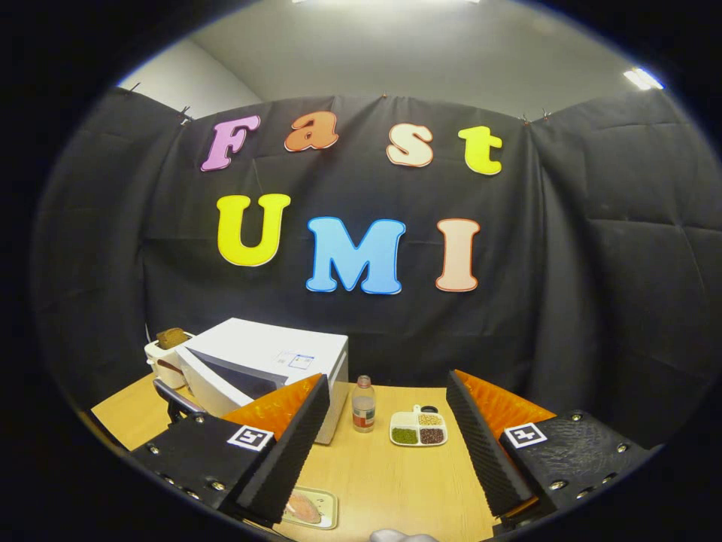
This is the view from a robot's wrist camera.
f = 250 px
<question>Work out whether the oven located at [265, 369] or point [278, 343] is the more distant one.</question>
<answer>point [278, 343]</answer>
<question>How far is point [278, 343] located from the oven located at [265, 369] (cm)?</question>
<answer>roughly 14.0 centimetres</answer>
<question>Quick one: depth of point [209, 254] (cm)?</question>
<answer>roughly 87.9 centimetres</answer>
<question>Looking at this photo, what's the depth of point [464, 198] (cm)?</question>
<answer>roughly 80.7 centimetres</answer>
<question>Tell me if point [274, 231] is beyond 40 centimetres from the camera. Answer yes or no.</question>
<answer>yes</answer>
